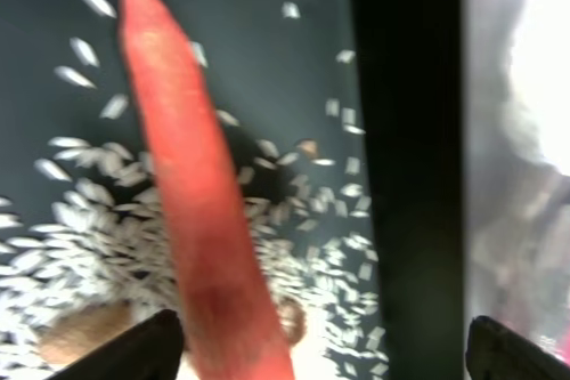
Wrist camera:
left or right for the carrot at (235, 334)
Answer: left
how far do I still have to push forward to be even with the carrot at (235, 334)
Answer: 0.007 m
